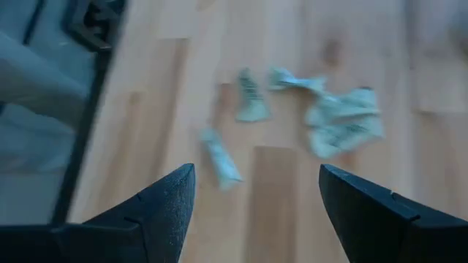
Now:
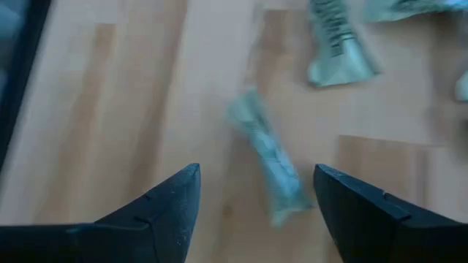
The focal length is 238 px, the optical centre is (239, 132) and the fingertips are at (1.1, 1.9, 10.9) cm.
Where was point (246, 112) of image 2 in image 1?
[209, 136]
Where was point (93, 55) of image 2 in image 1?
[129, 109]
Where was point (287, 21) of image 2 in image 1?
[230, 89]
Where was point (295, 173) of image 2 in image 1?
[233, 165]
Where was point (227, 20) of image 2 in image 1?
[200, 89]
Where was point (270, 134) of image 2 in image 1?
[219, 145]
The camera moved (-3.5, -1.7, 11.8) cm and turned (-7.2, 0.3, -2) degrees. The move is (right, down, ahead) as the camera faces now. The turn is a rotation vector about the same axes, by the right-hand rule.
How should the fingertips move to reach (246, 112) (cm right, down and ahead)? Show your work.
In image 1: (209, 136)
Lens distortion: small
Without the rotation = (209, 136) rotated by (7.2, -0.3, 2) degrees = (208, 105)
Parallax in x = 208 - 246 = -38 px
Pixels from centre = 208 - 239 = -31 px
Depth = (focal length * move right - pixels from centre * move ahead) / parallax = (238 * (-3.5) - (-31) * 11.8) / (-38) = (-833 - (-365.8)) / (-38) = -467.2 / (-38) = 12.3 cm
Right of the camera = (x - centre x) * depth / focal length = (246 - 239) * 12.3 / 238 = 0.4 cm
Down from the camera = (y - centre y) * depth / focal length = (112 - 132) * 12.3 / 238 = -1.0 cm
Offset = (right, down, depth) - fingertips = (0.4, -1.0, 12.3) - (1.1, 1.9, 10.9) = (-0.7, -2.9, 1.4) cm
Would closing now pinch that exact spot? no
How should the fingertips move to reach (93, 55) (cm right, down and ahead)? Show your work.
In image 1: (129, 109)
Lens distortion: small
Without the rotation = (129, 109) rotated by (7.2, -0.3, 2) degrees = (127, 74)
Parallax in x = 127 - 93 = 34 px
Pixels from centre = 127 - 239 = -112 px
Depth = (focal length * move right - pixels from centre * move ahead) / parallax = (238 * (-3.5) - (-112) * 11.8) / 34 = (-833 - (-1321.6)) / 34 = 488.6 / 34 = 14.4 cm
Right of the camera = (x - centre x) * depth / focal length = (93 - 239) * 14.4 / 238 = -8.8 cm
Down from the camera = (y - centre y) * depth / focal length = (55 - 132) * 14.4 / 238 = -4.7 cm
Offset = (right, down, depth) - fingertips = (-8.8, -4.7, 14.4) - (1.1, 1.9, 10.9) = (-9.9, -6.6, 3.5) cm
Would closing now pinch that exact spot? no
